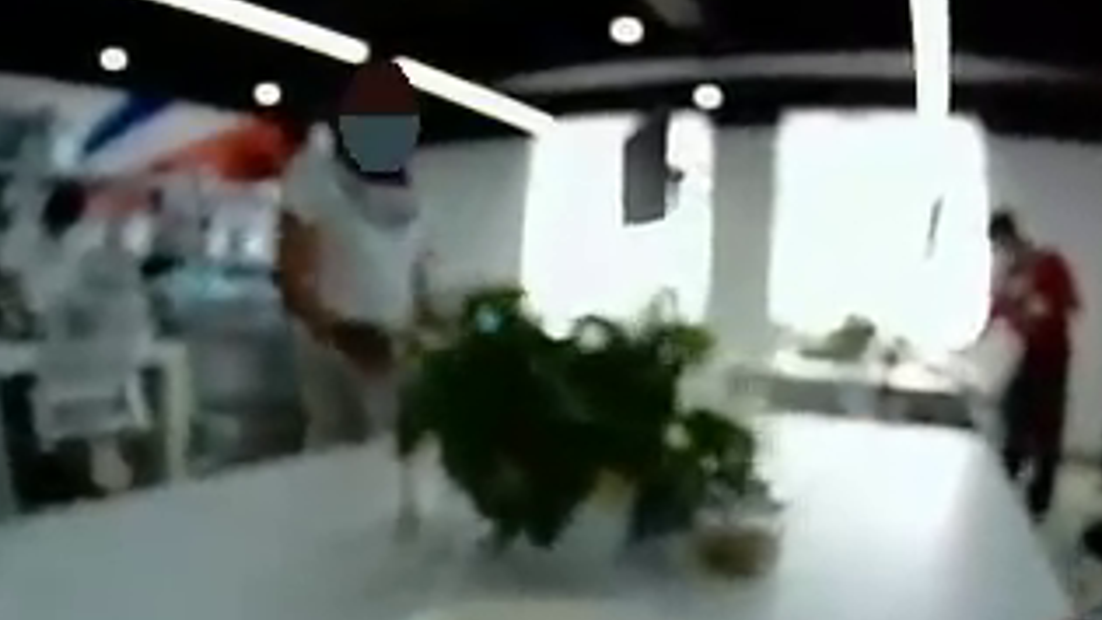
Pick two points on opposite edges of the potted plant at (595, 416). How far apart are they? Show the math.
True size ≈ 33.2 cm
Opposite edges: (400, 416), (722, 416)
Size in pixels = 722 - 400 = 322 px
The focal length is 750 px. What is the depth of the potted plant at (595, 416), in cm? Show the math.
Depth = focal length * true size / size in pixels = 750 * 33.2 / 322 = 77.3 cm
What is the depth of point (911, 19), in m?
3.65
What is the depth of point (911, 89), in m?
4.57
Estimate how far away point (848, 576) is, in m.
0.77
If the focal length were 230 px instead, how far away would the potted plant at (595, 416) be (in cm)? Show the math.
Depth = focal length * true size / size in pixels = 230 * 33.2 / 322 = 23.7 cm
